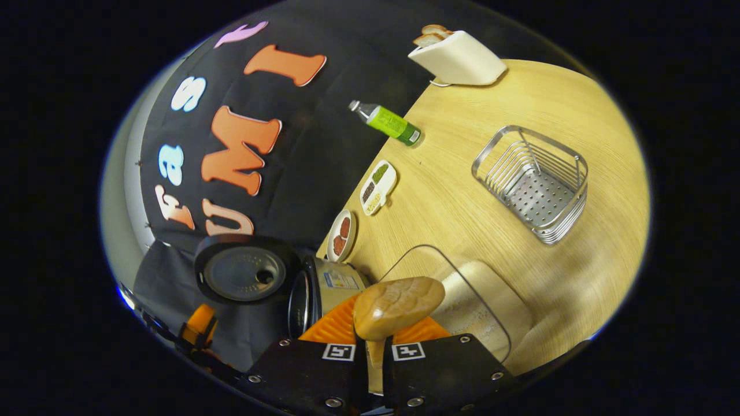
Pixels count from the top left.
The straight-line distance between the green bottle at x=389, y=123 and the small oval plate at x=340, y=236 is 49.0 centimeters.
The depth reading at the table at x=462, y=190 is 29.4 centimeters.
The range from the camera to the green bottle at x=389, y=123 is 39.6 centimeters.
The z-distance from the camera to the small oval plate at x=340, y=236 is 70.2 centimeters.
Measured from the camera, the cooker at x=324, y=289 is 26.8 centimeters away.
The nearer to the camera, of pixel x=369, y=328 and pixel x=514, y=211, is pixel x=369, y=328.
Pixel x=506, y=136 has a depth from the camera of 22.6 centimeters.
